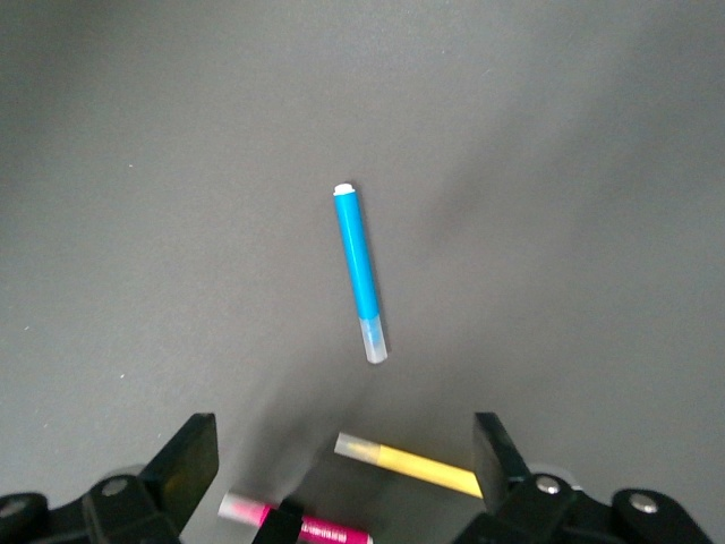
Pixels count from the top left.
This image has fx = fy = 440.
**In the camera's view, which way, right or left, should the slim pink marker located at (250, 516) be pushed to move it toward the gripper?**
Right.

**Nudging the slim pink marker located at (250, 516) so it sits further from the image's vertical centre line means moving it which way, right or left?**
Left.

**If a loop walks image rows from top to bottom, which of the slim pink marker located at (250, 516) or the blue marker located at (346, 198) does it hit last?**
The slim pink marker.

